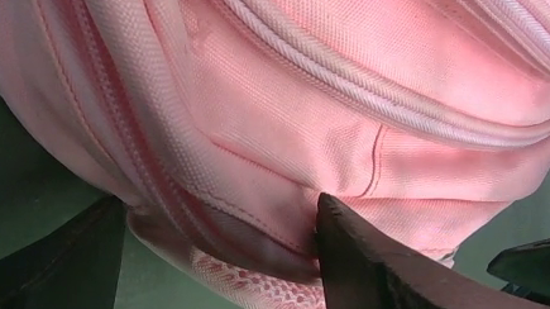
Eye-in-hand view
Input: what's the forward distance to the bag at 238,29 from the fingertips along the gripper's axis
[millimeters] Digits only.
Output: 10
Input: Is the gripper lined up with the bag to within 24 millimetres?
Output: no
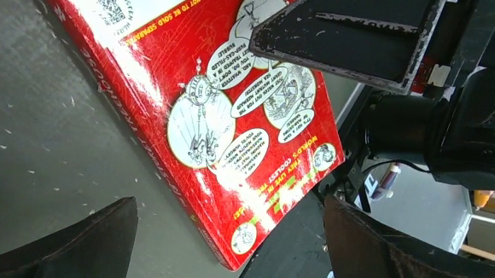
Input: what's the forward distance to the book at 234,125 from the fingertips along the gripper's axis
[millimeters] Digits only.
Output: 66
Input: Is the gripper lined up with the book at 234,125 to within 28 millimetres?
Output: yes
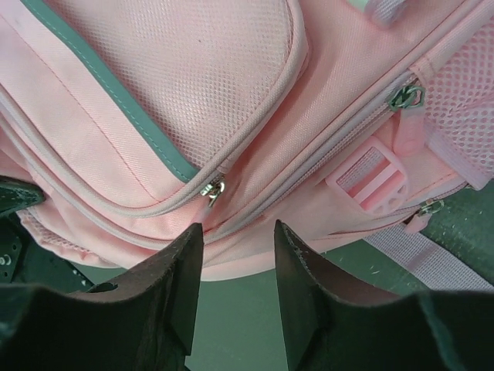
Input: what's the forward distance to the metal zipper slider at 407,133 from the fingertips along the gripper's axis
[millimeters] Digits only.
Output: 51
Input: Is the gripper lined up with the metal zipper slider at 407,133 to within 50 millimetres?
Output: no
